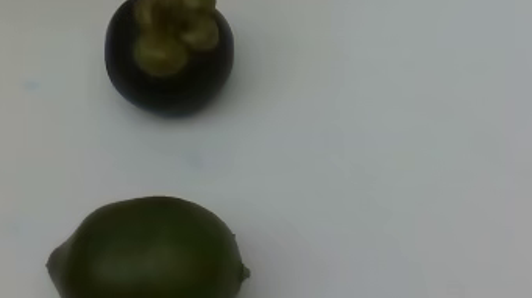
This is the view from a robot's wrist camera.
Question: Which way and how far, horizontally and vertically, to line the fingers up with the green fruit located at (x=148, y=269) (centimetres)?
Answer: 2.3cm to the left / 15.1cm down

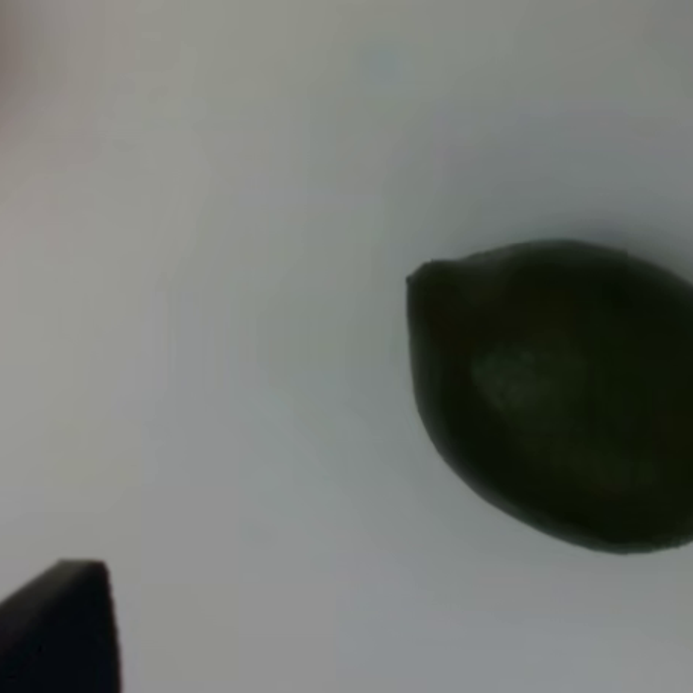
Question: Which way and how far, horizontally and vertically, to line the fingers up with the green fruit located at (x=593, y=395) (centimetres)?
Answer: 2.9cm to the right / 0.1cm up

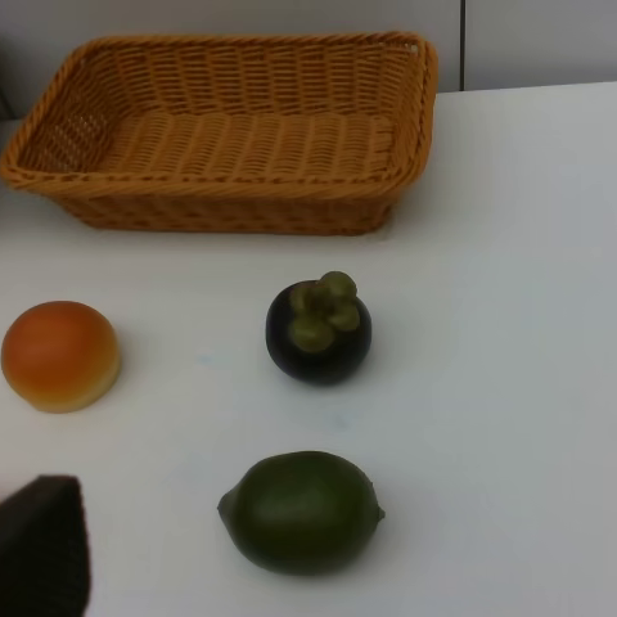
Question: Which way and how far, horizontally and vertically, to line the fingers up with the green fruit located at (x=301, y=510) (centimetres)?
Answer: 2.3cm to the left / 15.1cm down

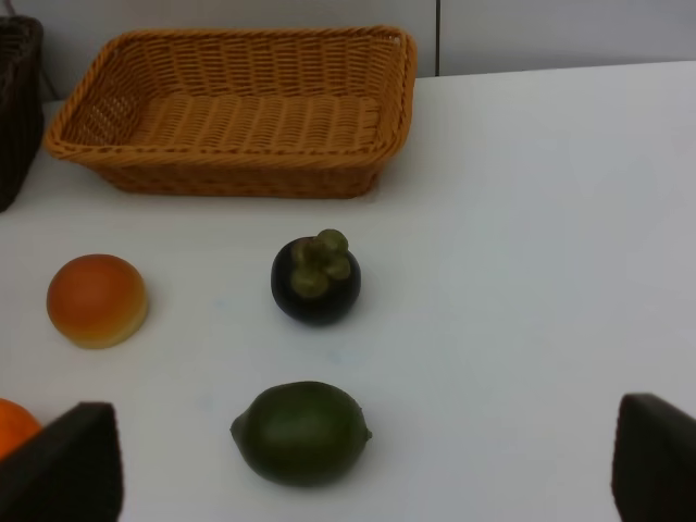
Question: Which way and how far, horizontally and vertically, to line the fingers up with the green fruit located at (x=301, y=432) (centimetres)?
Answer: 2.3cm to the left / 15.1cm down

